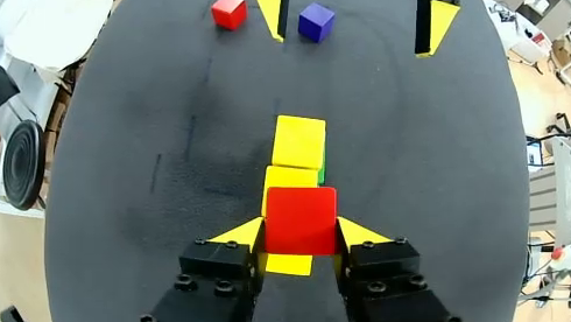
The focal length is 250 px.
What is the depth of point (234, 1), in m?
0.257
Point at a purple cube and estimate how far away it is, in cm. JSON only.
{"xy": [315, 20], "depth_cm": 25.4}
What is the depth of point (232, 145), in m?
0.235
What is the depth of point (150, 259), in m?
0.189
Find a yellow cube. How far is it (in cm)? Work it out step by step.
Location: (300, 137)
Edge pixels: (275, 139), (324, 145)
Size in the image = √((324 - 275)² + (145 - 139)²) = 49 px
Actual size ≈ 3.0 cm
Distance = focal length × actual size / size in the image = 250 × 3.0 / 49 = 15.3 cm
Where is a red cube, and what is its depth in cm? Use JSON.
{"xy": [230, 8], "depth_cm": 25.3}
